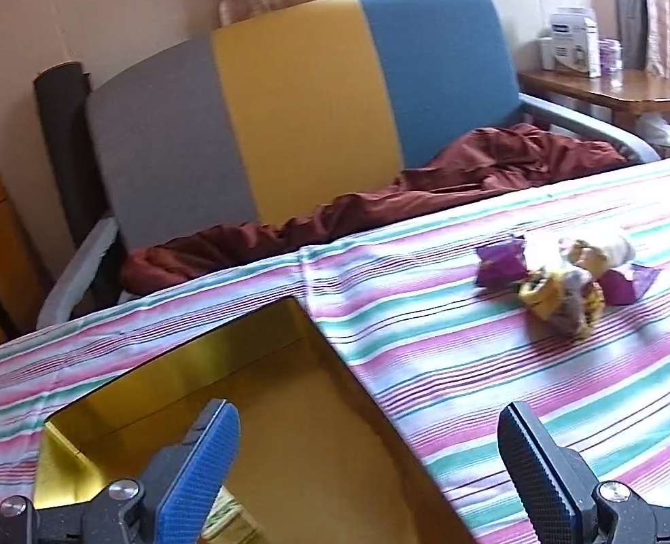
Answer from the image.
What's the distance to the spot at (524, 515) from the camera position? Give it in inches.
Roughly 7.7 in
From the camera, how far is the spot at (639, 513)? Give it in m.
Roughly 0.055 m
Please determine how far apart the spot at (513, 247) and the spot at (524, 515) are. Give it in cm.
Roughly 25.2 cm
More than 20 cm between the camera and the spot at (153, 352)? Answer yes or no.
Yes
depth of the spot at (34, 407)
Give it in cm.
Roughly 39.8 cm
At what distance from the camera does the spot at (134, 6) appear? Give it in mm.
Roughly 949 mm
